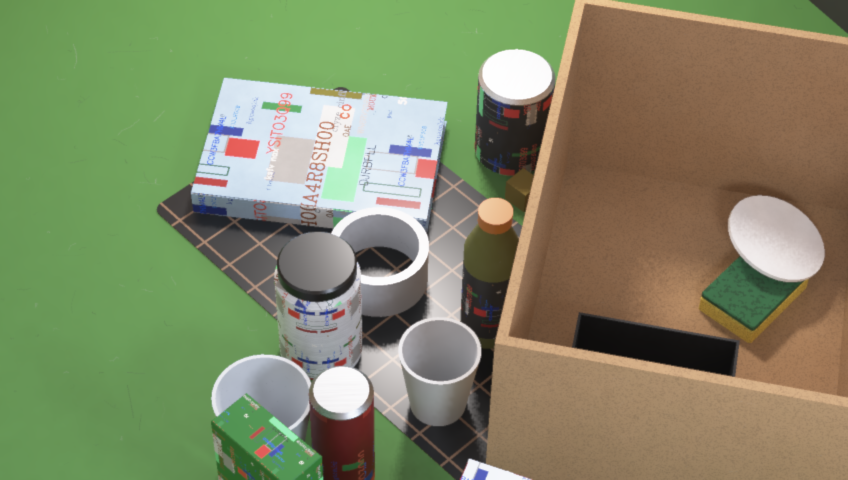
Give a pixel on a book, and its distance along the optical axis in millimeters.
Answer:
(317, 154), 1784 millimeters

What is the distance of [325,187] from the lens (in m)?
1.757

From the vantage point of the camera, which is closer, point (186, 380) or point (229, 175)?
point (186, 380)

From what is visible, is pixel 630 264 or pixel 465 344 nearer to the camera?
pixel 465 344

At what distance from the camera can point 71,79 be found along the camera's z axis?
188.5 centimetres

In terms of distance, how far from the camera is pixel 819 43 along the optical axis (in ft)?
5.331

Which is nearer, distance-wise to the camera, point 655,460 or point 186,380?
point 655,460

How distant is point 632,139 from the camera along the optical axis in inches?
69.65

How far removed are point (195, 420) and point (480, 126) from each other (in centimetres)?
40.6

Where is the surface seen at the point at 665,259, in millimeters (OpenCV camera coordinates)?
(230, 19, 1739)

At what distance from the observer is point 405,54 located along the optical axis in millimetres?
1916

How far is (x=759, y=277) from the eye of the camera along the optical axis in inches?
66.69

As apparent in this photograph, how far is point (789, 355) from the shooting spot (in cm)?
167.0

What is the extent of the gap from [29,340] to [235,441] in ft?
1.149

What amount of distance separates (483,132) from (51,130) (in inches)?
17.24

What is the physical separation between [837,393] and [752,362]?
3.16 inches

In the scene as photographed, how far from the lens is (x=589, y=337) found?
1650 mm

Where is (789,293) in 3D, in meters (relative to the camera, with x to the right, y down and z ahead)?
(0.337, 0.049, 1.684)
